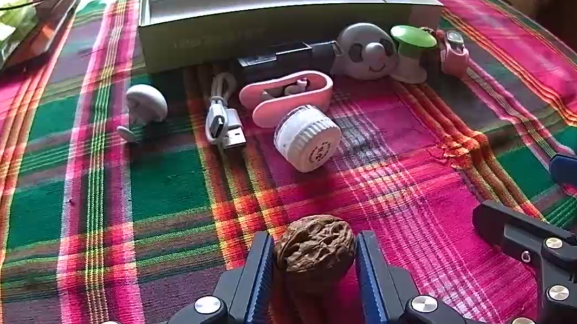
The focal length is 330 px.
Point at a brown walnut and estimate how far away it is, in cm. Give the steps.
Pixel: (314, 248)
Edges: (280, 270), (355, 234)
Apparent size = √((355 - 280)² + (270 - 234)²) = 83 px
Real size ≈ 2.8 cm
Distance = focal length × real size / apparent size = 330 × 2.8 / 83 = 11.1 cm
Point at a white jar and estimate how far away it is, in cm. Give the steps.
Pixel: (308, 137)
Edges: (286, 160), (327, 116)
Apparent size = √((327 - 286)² + (160 - 116)²) = 60 px
Real size ≈ 2.7 cm
Distance = focal length × real size / apparent size = 330 × 2.7 / 60 = 14.9 cm
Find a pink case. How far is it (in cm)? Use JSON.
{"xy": [287, 93], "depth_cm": 18.2}
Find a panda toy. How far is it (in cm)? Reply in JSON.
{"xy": [365, 51], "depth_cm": 20.7}
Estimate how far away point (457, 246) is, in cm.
13.7
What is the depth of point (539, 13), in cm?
84.9
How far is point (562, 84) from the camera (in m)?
0.26
